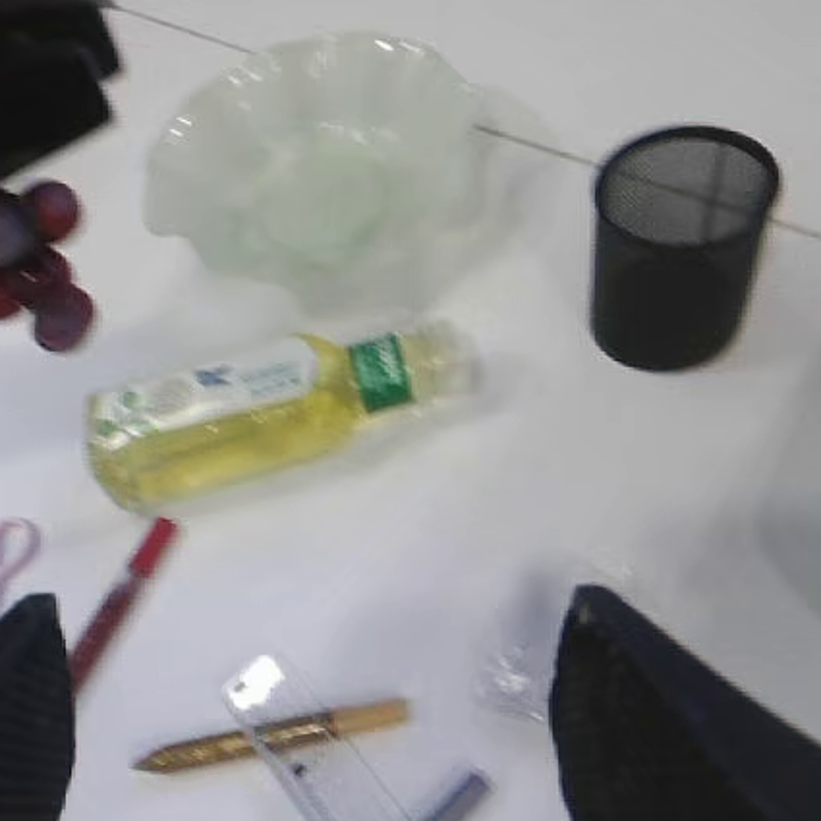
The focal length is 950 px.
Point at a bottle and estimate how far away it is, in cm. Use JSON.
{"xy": [199, 429], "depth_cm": 50.2}
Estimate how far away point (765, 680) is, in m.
0.416
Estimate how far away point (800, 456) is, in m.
0.468
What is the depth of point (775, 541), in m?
0.449
